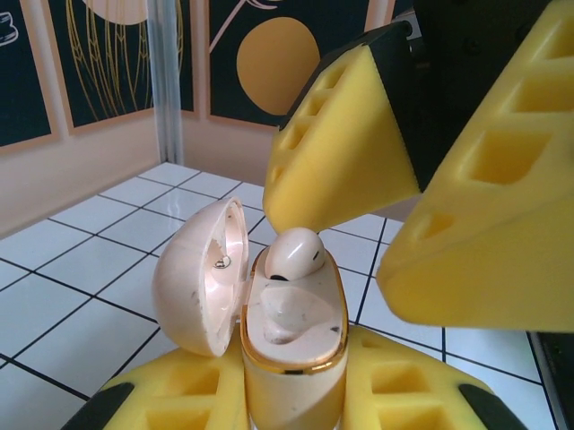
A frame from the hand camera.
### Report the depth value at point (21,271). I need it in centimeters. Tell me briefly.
In camera coordinates, point (21,271) has a depth of 44.6 cm.

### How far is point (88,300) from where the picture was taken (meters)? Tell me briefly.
Point (88,300) appears at a camera distance of 0.414 m.

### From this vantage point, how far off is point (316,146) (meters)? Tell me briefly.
Relative to the camera, point (316,146) sits at a depth of 0.105 m.

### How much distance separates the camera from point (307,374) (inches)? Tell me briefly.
Point (307,374) sits 2.4 in from the camera.

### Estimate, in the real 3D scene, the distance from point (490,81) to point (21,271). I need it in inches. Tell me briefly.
The segment joining point (490,81) and point (21,271) has a length of 21.0 in.

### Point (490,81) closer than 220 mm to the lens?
Yes

